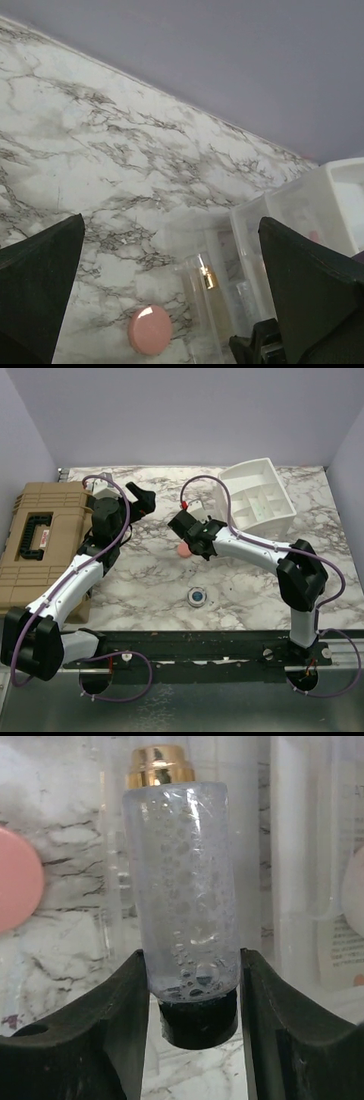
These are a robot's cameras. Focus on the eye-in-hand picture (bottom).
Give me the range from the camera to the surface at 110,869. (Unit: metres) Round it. 0.22 metres
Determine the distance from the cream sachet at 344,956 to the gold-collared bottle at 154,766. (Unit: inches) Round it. 5 inches
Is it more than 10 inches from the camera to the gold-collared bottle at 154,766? no
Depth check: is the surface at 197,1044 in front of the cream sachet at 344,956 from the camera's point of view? yes
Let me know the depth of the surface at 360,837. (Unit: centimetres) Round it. 17 centimetres
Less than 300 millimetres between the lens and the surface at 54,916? yes
